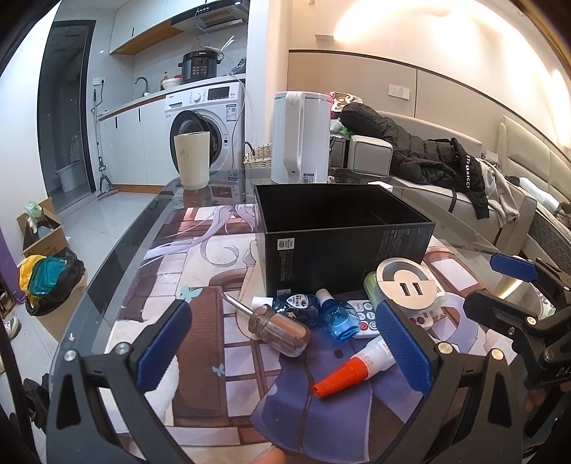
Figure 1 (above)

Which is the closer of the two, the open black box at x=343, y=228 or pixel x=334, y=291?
The open black box at x=343, y=228.
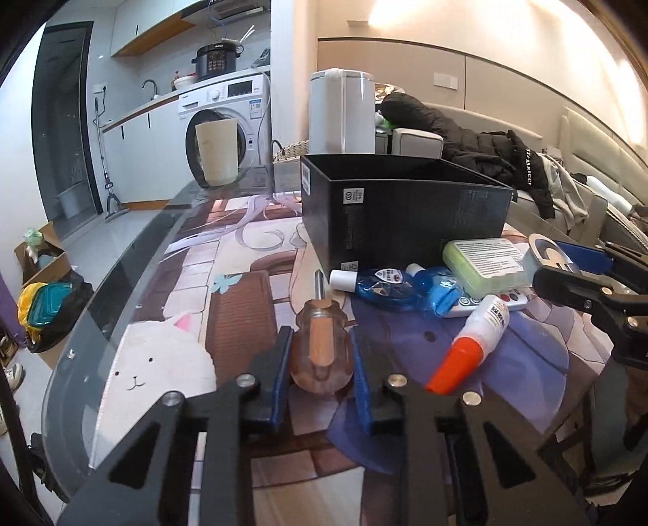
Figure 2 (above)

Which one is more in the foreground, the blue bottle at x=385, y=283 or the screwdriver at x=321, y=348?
That's the screwdriver.
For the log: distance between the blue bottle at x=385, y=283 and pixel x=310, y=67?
About 161.0 cm.
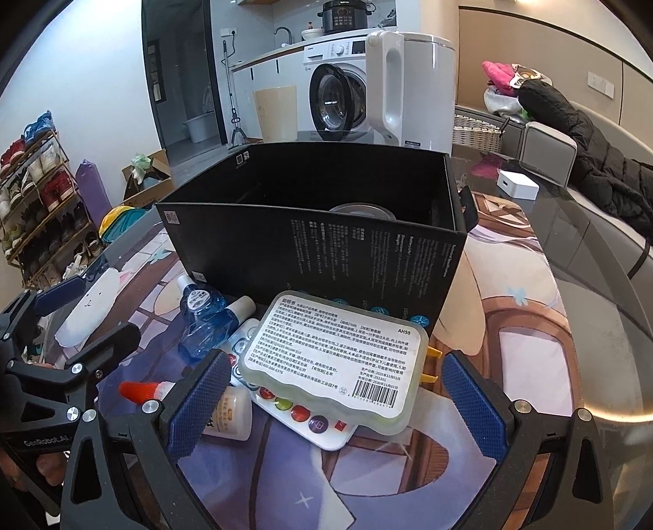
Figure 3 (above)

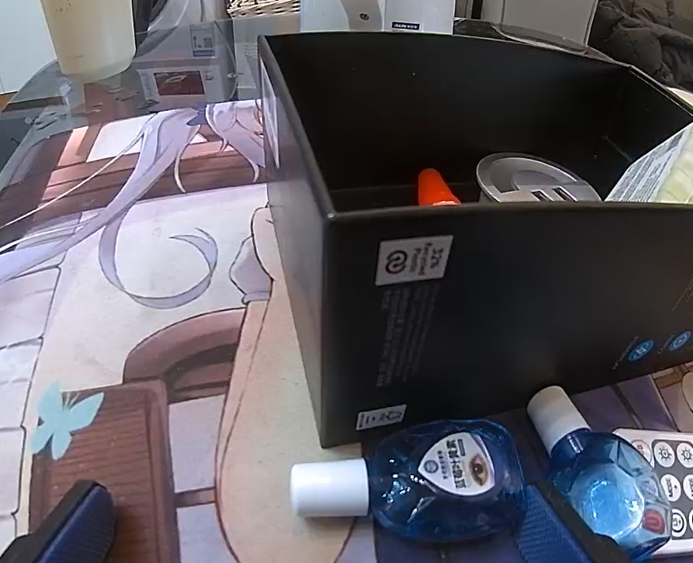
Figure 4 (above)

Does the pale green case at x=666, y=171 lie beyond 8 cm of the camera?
yes
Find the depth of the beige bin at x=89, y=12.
Approximately 30.0 cm.
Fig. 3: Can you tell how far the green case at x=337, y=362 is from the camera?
The depth is 10.1 cm.
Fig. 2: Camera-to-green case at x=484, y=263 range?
15.1 cm, roughly.
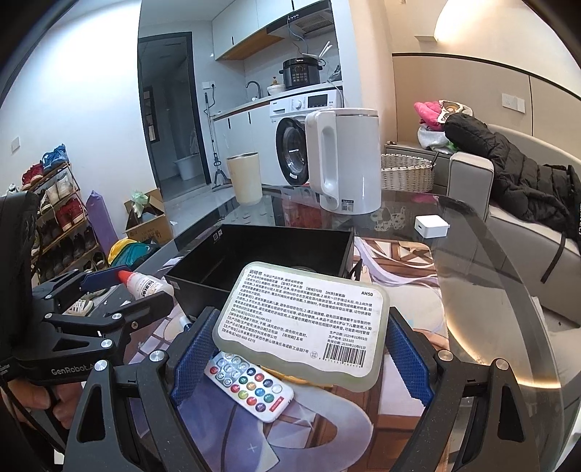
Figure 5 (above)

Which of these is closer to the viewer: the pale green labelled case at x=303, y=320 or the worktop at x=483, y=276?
The pale green labelled case, it seems.
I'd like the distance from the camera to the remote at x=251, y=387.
Its depth is about 16.3 cm.
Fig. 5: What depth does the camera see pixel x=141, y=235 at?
Roughly 124.2 cm.
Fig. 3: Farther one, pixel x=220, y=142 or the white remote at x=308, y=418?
Pixel x=220, y=142 is deeper.
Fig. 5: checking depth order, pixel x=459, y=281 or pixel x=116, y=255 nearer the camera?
pixel x=459, y=281
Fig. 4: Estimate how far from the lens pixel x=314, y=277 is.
About 8.8 cm.
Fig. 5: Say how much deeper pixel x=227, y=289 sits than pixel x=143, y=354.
Something like 9.2 cm.
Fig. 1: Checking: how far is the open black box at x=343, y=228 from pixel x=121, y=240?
My estimate is 32.0 cm.
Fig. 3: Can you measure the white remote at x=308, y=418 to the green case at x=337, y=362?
I get 3.1 cm.
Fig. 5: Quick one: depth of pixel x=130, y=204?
Around 131.9 cm.
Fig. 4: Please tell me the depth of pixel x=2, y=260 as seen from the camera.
Around 17.1 cm.
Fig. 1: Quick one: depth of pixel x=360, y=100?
The depth is 122.6 cm.
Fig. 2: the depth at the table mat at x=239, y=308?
The table mat at x=239, y=308 sits about 15.5 cm away.
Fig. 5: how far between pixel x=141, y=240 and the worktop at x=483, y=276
About 172.2 cm.
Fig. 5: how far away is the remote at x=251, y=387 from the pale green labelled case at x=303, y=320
About 11.7 cm apart.
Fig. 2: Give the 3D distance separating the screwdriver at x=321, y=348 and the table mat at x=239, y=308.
That's roughly 7.7 cm.
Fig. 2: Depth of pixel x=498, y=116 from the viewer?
That's 117.1 cm.
